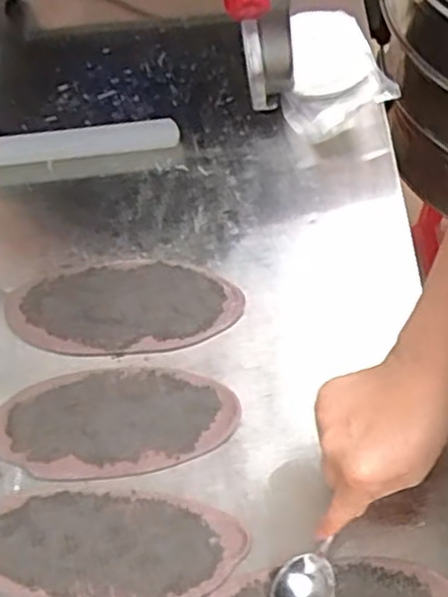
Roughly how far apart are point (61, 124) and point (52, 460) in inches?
13.37

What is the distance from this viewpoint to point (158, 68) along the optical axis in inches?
29.58

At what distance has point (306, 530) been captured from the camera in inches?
19.38

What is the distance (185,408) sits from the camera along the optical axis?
1.796 ft

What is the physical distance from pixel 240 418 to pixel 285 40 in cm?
34.0

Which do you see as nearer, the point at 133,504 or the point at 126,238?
the point at 133,504

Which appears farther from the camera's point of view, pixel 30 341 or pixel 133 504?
pixel 30 341

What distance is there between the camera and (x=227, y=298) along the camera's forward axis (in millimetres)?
598

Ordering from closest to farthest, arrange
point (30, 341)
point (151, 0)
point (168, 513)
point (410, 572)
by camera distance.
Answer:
1. point (410, 572)
2. point (168, 513)
3. point (30, 341)
4. point (151, 0)

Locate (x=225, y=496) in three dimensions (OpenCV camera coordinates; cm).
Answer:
(0.1, 14.9, 51.1)

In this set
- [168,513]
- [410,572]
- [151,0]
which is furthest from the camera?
[151,0]

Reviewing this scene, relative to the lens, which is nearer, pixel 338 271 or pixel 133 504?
pixel 133 504

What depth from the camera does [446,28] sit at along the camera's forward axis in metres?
0.834

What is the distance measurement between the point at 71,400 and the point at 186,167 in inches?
10.02

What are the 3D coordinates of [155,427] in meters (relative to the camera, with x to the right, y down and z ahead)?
(-0.053, 0.102, 0.544)

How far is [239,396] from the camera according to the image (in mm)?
554

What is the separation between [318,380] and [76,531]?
0.722 ft

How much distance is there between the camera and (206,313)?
593 millimetres

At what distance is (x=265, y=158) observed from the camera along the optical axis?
68.3 centimetres

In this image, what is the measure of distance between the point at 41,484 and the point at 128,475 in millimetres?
67

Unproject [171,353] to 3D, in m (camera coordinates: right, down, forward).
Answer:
(-0.043, 0.047, 0.581)

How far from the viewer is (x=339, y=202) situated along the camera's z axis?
657mm

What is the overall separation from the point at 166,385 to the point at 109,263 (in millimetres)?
135
